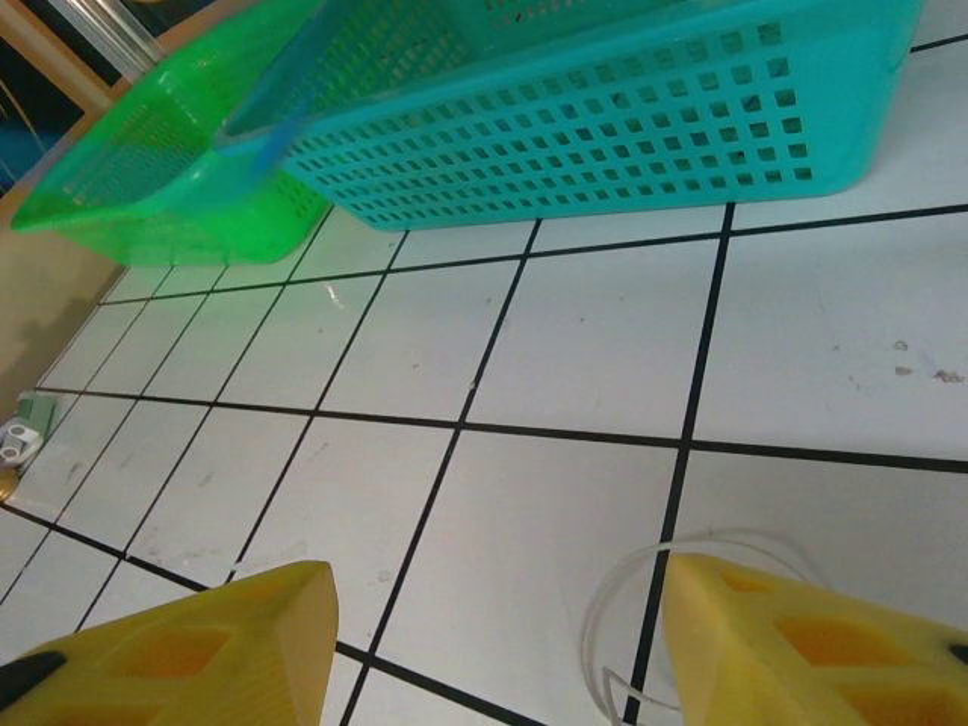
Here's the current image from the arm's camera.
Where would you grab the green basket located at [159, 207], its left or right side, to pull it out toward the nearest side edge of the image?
left

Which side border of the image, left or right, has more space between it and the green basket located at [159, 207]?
right

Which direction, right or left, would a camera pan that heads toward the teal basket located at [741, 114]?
right

